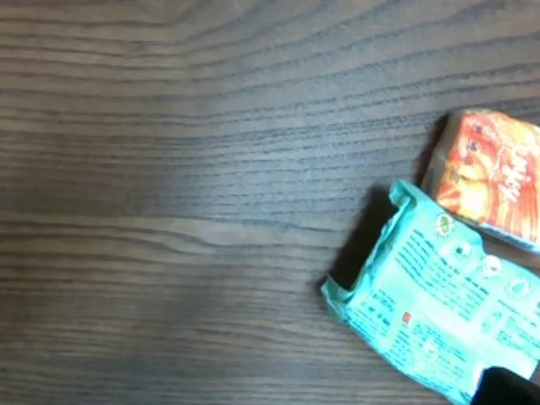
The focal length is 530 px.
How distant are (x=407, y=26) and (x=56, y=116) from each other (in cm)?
18.5

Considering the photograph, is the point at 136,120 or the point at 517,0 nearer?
the point at 136,120

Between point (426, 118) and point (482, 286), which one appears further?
point (426, 118)

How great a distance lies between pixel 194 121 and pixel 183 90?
0.017 m

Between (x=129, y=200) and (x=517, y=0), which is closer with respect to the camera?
(x=129, y=200)

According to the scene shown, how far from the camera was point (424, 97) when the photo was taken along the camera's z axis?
0.927 ft

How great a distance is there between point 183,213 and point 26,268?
83 mm

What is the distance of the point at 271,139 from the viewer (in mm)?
271

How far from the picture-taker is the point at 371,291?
9.53 inches

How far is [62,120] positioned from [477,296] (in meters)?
0.217

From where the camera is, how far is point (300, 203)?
0.273m

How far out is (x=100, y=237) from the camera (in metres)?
0.259

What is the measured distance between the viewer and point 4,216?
25.2cm

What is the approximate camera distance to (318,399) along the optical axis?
27.5cm

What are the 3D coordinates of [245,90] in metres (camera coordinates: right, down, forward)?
(-0.013, -0.057, 0.269)

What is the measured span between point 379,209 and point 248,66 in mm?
99

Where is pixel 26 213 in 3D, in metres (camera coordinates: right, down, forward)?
(-0.121, 0.005, 0.253)

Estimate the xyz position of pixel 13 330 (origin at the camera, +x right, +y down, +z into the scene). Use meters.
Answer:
(-0.128, 0.064, 0.253)

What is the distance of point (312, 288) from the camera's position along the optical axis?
0.900 ft

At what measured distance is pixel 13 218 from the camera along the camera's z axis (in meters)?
0.252

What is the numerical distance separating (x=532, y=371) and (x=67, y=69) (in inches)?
10.62
